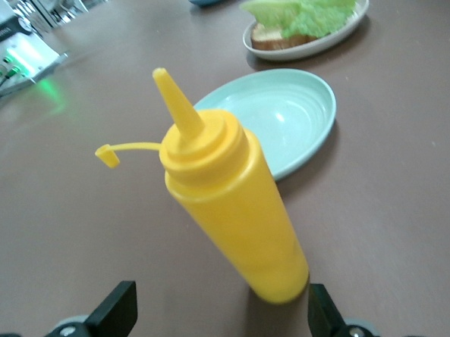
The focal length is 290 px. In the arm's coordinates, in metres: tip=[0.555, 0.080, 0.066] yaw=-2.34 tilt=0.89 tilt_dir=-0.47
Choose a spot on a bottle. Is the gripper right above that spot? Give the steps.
Bottle: at (231, 210)
Where the gripper would land: (262, 322)
Offset right in the image ≈ 0.025 m (measured in the arm's xy plane; from this camera angle, the point appears left of the landing spot)
Offset up in the image ≈ 0.013 m
Image right, in the arm's axes = (cos(yaw), sin(yaw)) = (cos(-2.34), sin(-2.34)) = (-0.696, -0.718)
Image up, in the arm's axes = (-sin(yaw), cos(yaw)) = (0.718, -0.696)
Move = offset right * image right + offset up * image up = 0.025 * (-0.696, -0.718) + 0.013 * (0.718, -0.696) = (-0.008, -0.027) m
Goal = tip + move = (0.555, 0.080) + (-0.008, -0.027) = (0.547, 0.053) m
Distance to move = sqrt((-0.008)^2 + (-0.027)^2) = 0.028 m
Lined up (within 0.02 m)? 0.028 >= 0.02, so no
